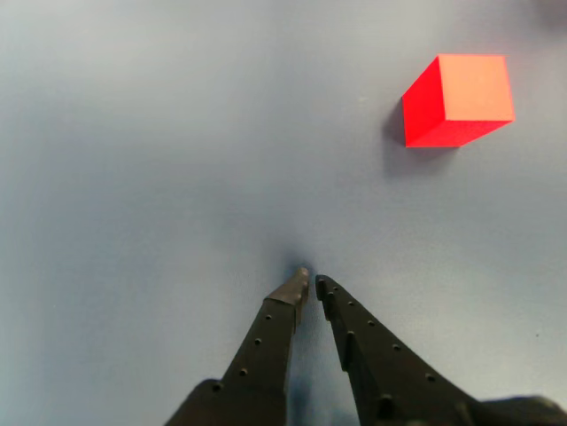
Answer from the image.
**Locate the cube and estimate the distance from the camera (cm).**
[458, 99], 12 centimeters

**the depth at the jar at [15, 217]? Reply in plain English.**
I can't spot any jar.

**Find the depth of pixel [157, 74]. Reply in plain English.**
It's 17 centimeters away.

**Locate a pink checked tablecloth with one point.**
I don't see a pink checked tablecloth.

